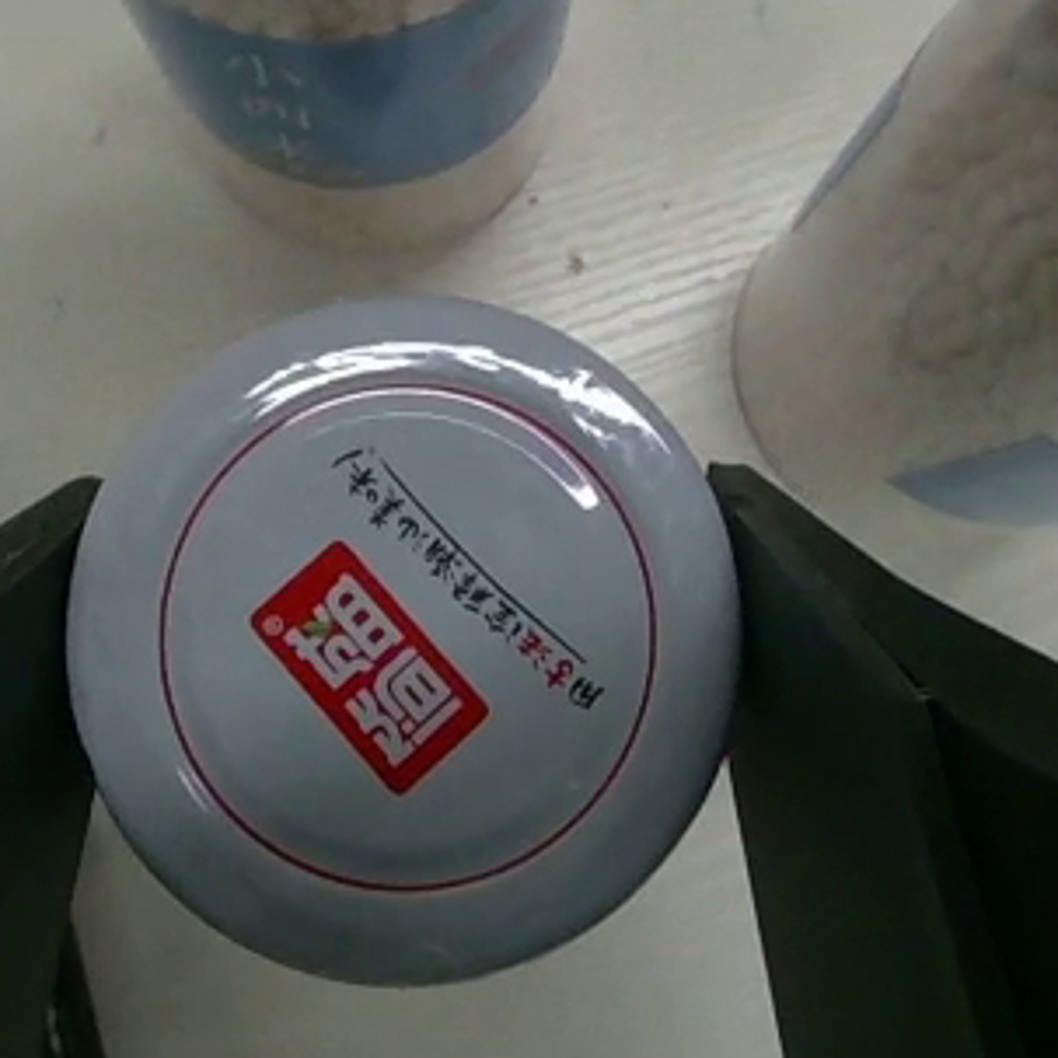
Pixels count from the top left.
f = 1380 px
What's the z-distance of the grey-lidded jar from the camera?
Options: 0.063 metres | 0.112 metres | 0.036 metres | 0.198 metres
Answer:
0.112 metres
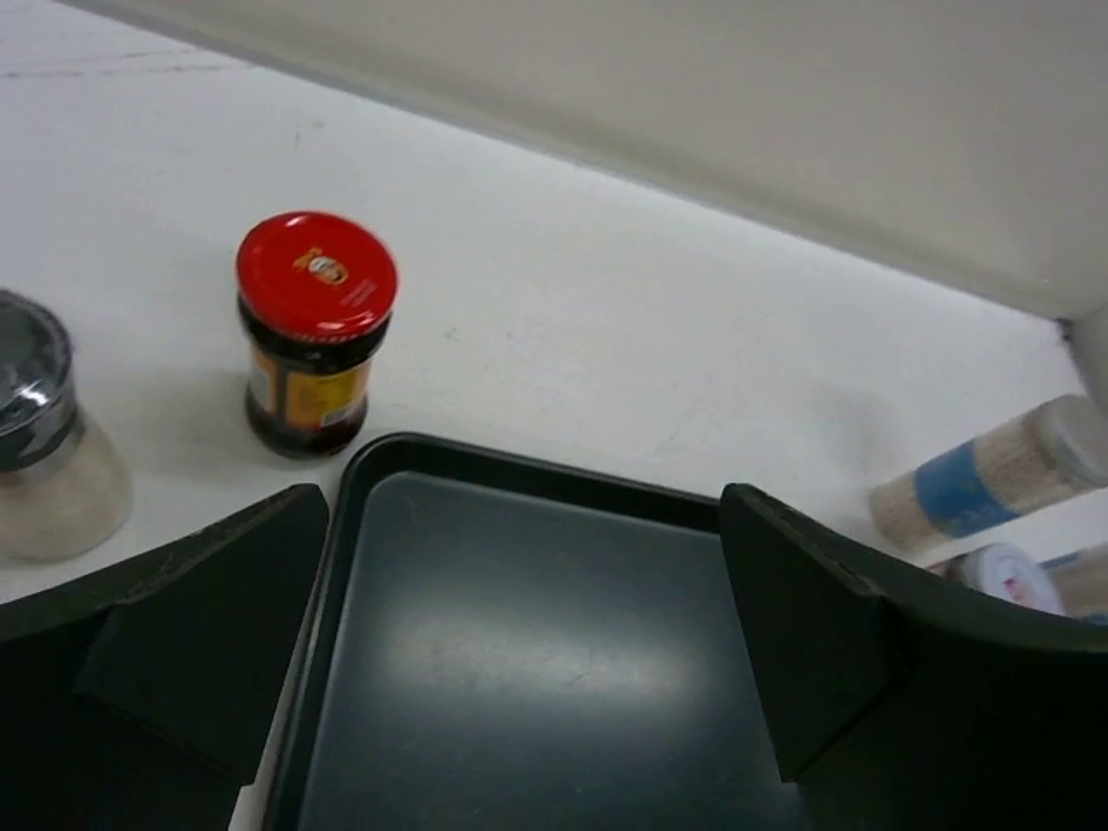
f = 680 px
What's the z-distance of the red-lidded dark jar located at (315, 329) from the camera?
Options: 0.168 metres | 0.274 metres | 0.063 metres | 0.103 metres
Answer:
0.274 metres
